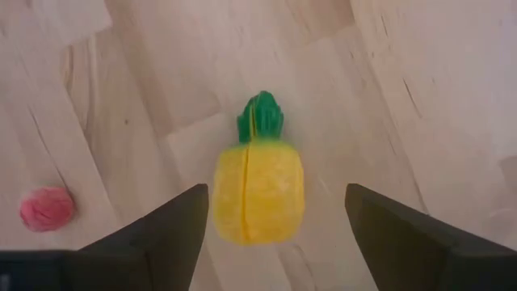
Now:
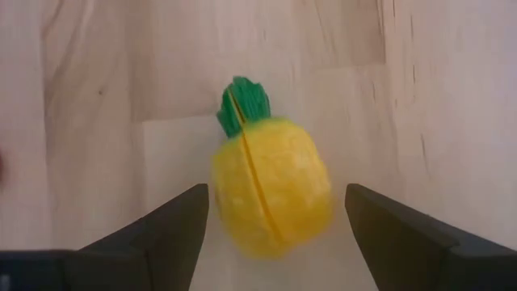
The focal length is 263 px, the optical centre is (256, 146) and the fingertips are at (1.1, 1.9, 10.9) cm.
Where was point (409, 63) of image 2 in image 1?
[377, 15]
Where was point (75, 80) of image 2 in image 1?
[103, 118]
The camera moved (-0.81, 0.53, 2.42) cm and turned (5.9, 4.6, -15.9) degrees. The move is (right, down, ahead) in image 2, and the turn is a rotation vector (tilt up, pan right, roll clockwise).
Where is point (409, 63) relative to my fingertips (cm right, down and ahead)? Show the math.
Match in image 1: (377, 15)
Lens distortion: small
Corrected for the turn = (377, 15) rotated by (-5.9, -4.6, 15.9) degrees = (374, 83)
Disparity in x = 374 - 409 = -35 px
Pixels from centre = 374 - 256 = 118 px
Depth = (focal length × move right - pixels from centre × move ahead) / disparity = (263 × (-0.81) - 118 × 2.42) / (-35) = (-213.03 - 285.56) / (-35) = -498.59 / (-35) = 14.2 cm
Right of the camera ≈ 8.4 cm
Down from the camera ≈ -4.6 cm
From the fingertips = (right, down, depth) - fingertips = (8.4, -4.6, 14.2) - (1.1, 1.9, 10.9) = (7.3, -6.5, 3.3) cm
Between the fingers? no
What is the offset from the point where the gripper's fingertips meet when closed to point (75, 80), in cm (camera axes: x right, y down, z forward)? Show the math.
Match in image 1: (103, 118)
Lens distortion: small
Corrected for the turn = (103, 118) rotated by (-5.9, -4.6, 15.9) degrees = (87, 99)
Disparity in y = 99 - 80 = 19 px
Pixels from centre = 99 - 146 = -47 px
Depth = (focal length × move down - pixels from centre × move ahead) / disparity = (263 × 0.53 - (-47) × 2.42) / 19 = (139.39 - (-113.74)) / 19 = 253.13 / 19 = 13.3 cm
Right of the camera ≈ -9.3 cm
Down from the camera ≈ -3.4 cm
From the fingertips = (right, down, depth) - fingertips = (-9.3, -3.4, 13.3) - (1.1, 1.9, 10.9) = (-10.4, -5.3, 2.4) cm
Between the fingers? no
